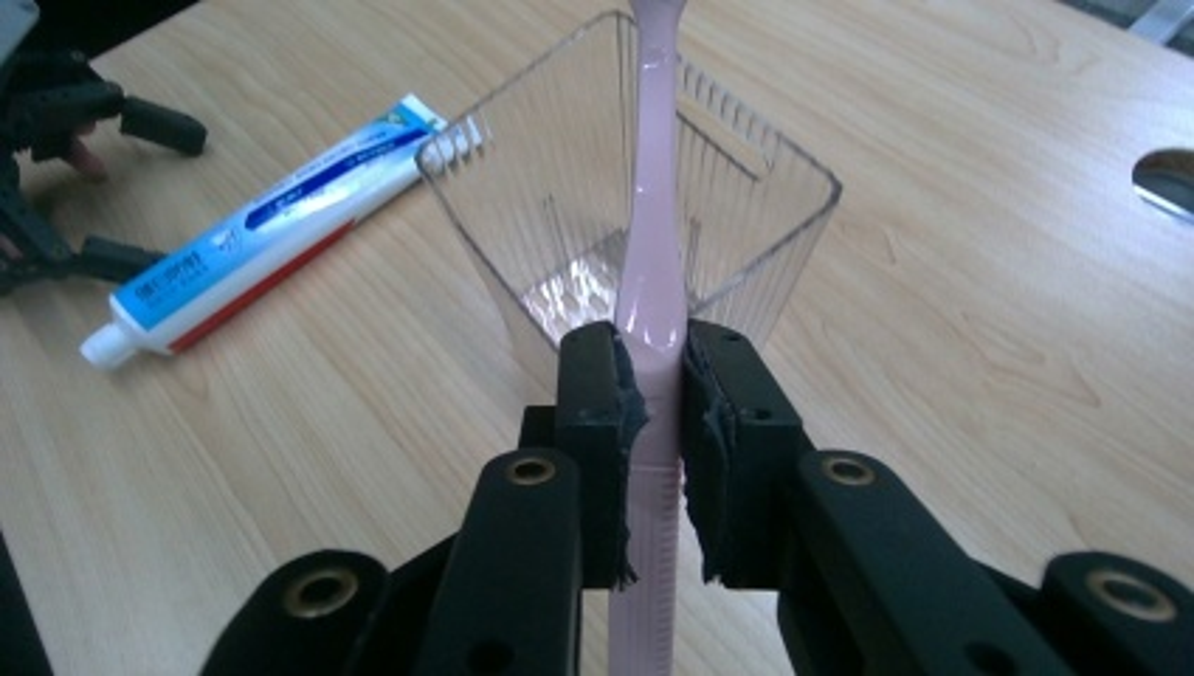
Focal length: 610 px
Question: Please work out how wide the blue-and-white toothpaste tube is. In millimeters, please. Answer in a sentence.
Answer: From the image, the width of the blue-and-white toothpaste tube is estimated at 36mm.

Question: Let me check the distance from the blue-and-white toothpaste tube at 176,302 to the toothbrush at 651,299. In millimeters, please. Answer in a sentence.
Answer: Measured in 3D, the distance from the blue-and-white toothpaste tube at 176,302 to the toothbrush at 651,299 is 281mm.

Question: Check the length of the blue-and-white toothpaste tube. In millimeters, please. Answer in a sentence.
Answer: Lengthwise, the blue-and-white toothpaste tube comes in at around 209mm.

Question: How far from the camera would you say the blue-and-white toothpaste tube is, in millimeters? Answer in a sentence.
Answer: The camera's distance to the blue-and-white toothpaste tube comes out to 285mm.

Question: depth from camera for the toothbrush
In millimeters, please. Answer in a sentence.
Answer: The depth of the toothbrush is 94mm.

